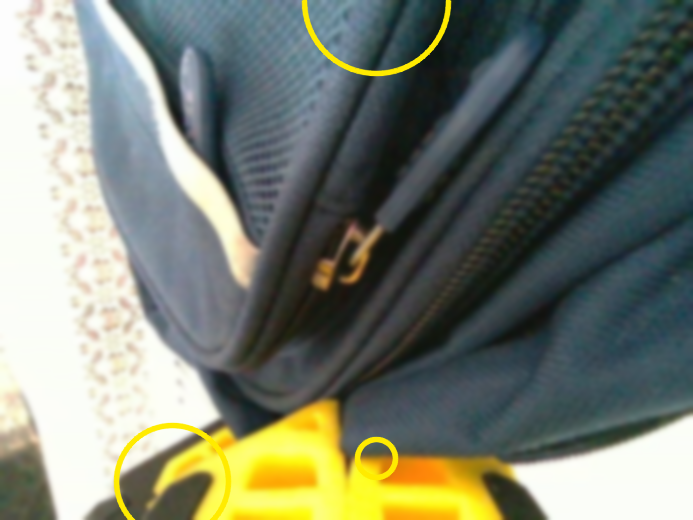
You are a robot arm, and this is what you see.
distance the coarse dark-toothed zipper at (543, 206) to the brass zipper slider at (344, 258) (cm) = 3
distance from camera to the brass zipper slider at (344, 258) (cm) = 7
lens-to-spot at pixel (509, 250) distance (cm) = 6
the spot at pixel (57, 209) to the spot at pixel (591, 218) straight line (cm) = 49
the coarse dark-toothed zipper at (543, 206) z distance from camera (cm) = 6
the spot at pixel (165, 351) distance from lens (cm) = 54
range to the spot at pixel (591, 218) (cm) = 5
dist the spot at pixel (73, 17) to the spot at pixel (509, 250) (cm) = 48
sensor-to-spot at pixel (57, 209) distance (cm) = 42
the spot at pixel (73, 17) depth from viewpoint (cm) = 38
